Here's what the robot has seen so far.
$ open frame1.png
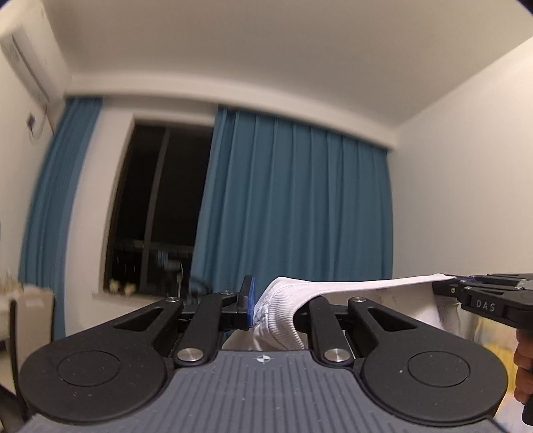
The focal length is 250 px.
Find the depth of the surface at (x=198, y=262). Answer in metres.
roughly 1.56 metres
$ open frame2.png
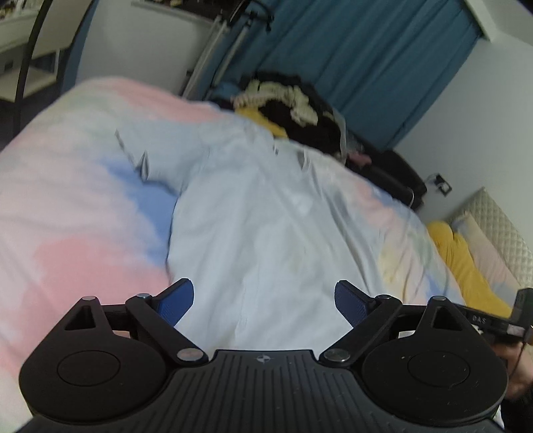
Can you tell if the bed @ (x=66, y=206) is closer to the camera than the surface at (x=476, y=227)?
yes
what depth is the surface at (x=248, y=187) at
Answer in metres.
roughly 0.47 metres
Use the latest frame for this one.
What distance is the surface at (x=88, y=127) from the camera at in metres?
roughly 0.35 metres
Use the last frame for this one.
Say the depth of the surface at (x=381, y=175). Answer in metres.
roughly 1.33 metres
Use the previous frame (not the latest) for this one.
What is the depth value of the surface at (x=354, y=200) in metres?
roughly 2.02 metres
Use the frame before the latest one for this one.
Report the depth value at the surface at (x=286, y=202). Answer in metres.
roughly 1.87 metres
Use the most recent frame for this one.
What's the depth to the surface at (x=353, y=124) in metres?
roughly 1.85 metres
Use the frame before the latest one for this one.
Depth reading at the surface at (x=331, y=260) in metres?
roughly 1.86 metres
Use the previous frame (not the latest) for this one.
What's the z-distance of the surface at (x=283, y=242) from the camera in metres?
roughly 1.82 metres
